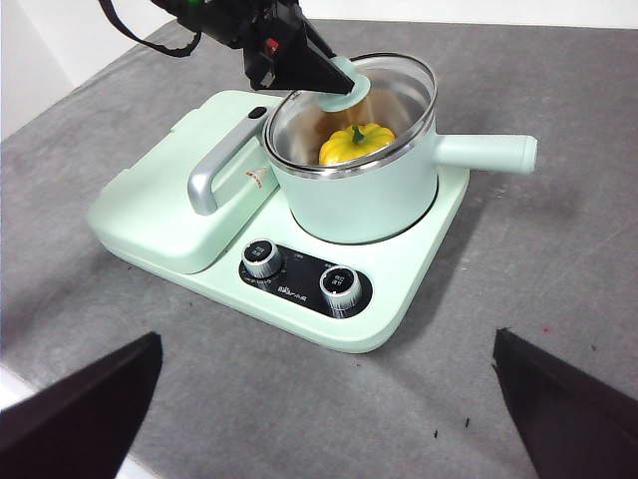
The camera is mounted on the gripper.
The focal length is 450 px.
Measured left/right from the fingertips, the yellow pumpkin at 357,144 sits 0.029 metres to the right.
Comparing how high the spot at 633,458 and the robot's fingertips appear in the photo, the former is lower.
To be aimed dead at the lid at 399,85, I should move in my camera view up.
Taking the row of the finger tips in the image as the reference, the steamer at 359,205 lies above it.
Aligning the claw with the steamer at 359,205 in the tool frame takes 0.027 metres to the right and 0.039 metres down.
